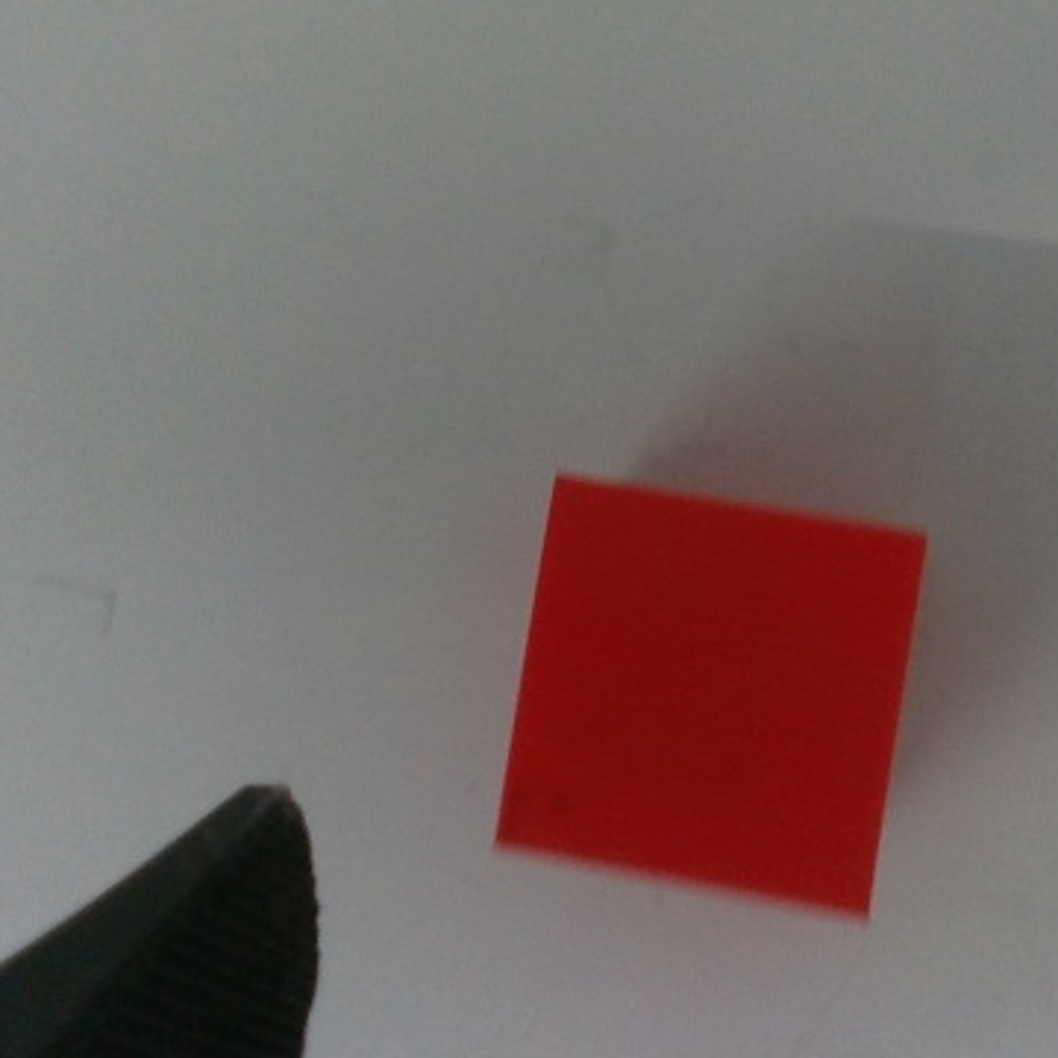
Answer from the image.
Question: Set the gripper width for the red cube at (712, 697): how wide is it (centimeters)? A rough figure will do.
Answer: 5 cm

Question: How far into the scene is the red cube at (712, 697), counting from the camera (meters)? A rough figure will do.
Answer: 0.17 m

